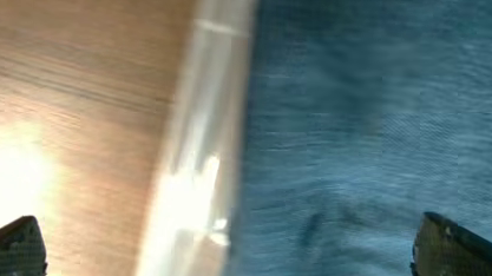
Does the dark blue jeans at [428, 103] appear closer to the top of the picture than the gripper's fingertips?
Yes.
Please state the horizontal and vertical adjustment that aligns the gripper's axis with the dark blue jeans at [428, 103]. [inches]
It's 4.7 in right and 1.2 in down in the gripper's frame.
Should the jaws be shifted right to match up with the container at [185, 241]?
no
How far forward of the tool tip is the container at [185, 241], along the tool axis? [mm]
I'd say 141 mm.
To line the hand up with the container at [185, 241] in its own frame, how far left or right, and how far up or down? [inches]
The in-plane displacement from the gripper axis to the container at [185, 241] amounts to 1.3 in left and 5.9 in down.
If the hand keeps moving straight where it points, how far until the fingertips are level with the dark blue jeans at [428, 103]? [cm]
Still 13.4 cm.
